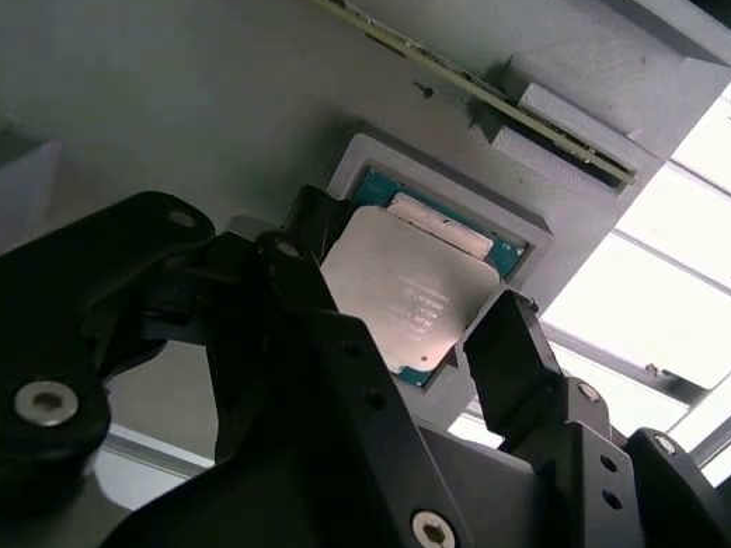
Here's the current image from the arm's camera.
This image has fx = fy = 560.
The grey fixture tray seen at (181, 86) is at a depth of 5.5 inches.
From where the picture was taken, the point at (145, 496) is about 8.7 inches away.
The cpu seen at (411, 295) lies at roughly 5.8 inches from the camera.
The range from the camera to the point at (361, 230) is 5.5 inches.
